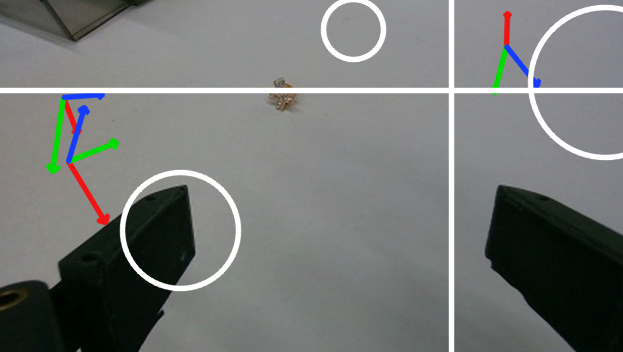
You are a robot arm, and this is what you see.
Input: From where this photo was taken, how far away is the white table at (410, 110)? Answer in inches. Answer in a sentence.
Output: The white table at (410, 110) lies at roughly 7.2 in from the camera.
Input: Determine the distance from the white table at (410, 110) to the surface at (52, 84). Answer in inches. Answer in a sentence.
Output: The actual distance between the white table at (410, 110) and the surface at (52, 84) is close to 8.8 in.
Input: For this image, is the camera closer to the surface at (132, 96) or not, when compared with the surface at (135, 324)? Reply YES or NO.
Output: NO.
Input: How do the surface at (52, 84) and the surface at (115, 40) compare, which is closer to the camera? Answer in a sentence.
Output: Of the surface at (52, 84) and the surface at (115, 40), the camera is closer to the surface at (52, 84).
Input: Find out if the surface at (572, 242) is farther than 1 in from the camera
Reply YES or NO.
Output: YES.
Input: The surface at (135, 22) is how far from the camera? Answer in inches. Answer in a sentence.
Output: Measured from the camera, the surface at (135, 22) is 9.7 in away.
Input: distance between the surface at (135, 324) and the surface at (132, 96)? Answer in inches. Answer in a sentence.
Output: The surface at (132, 96) lies at a distance from the surface at (135, 324) of about 6.6 in.
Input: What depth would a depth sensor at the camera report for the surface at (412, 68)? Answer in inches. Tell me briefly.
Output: The surface at (412, 68) is at a depth of 8.1 in.
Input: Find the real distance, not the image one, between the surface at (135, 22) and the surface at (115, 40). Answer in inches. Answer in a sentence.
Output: The surface at (135, 22) and the surface at (115, 40) are 1.0 in apart.
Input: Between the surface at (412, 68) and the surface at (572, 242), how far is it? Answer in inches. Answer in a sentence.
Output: From the surface at (572, 242) to the surface at (412, 68) it is 6.5 in.
